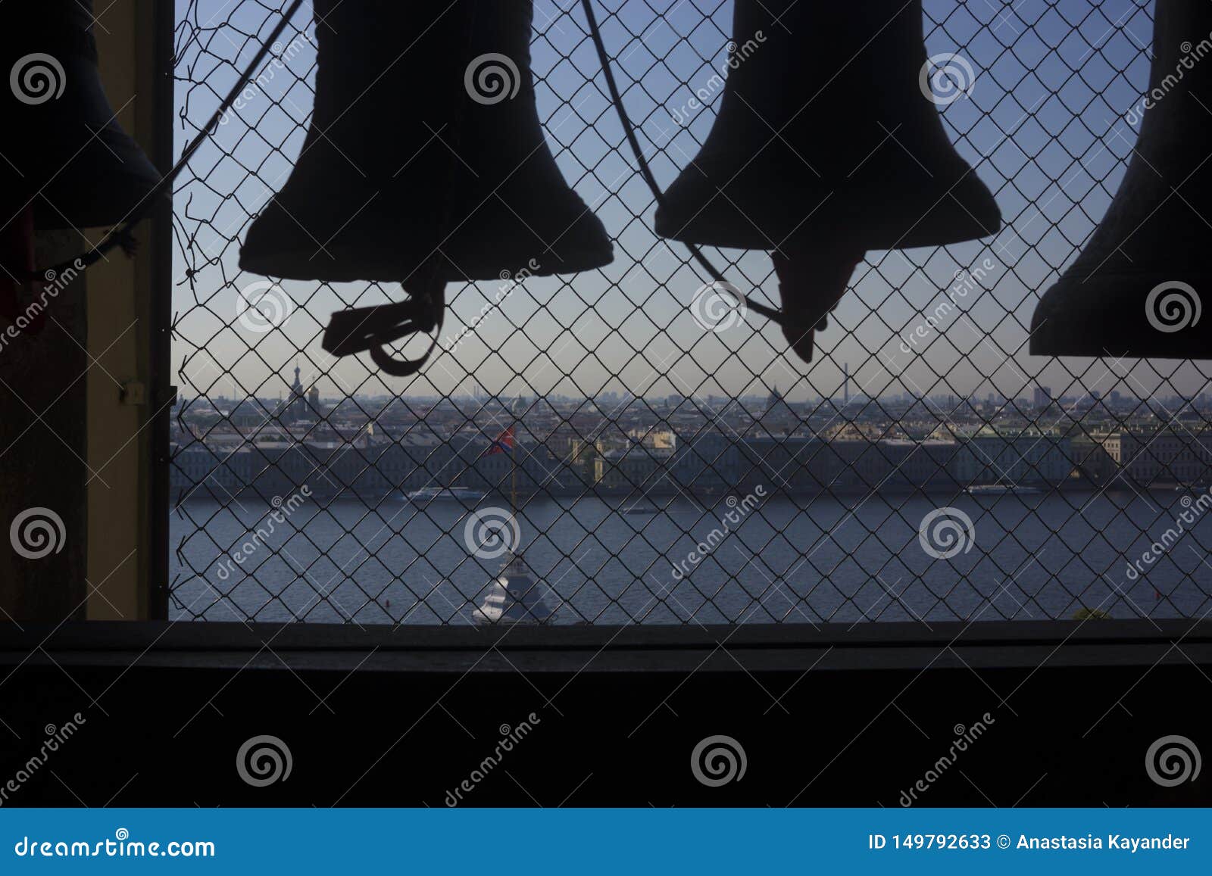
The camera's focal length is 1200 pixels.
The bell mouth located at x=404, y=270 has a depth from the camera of 5.4 feet.
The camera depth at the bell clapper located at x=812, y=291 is 5.1 feet.
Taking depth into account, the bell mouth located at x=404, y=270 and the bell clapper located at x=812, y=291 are 1.8 feet apart.
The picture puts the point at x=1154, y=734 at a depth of 5.2 feet.
